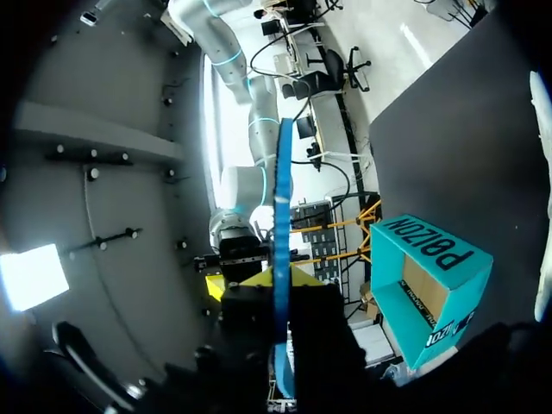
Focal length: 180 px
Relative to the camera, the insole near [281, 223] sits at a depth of 0.08 m.
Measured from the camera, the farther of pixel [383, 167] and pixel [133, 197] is pixel [133, 197].
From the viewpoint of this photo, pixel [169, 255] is 2.55 m away.
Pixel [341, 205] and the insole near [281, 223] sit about 3.13 m from each other.
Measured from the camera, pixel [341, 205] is 3.02 m away.
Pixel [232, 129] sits 3.06 m from the camera.
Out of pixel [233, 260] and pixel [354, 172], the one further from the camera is pixel [354, 172].
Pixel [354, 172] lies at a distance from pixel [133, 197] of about 3.61 m.
